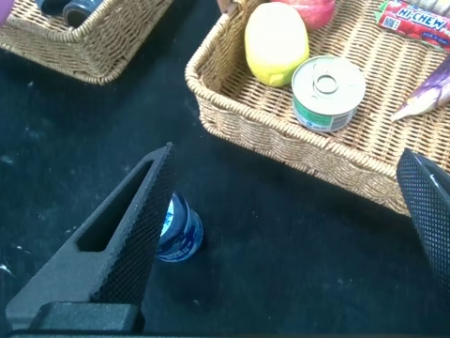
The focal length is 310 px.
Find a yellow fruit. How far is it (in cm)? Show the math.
Position in the image: (277, 50)
Edge pixels: (245, 44), (307, 44)
Size in pixels = 307 − 245 = 62 px
Real size ≈ 6.0 cm
Depth = focal length × real size ÷ size in pixels = 310 × 6.0 ÷ 62 = 30.0 cm
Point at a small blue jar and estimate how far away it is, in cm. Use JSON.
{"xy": [182, 236], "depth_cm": 21.3}
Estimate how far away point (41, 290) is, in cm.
6.8
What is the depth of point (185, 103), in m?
0.32
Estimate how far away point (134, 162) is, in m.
0.30
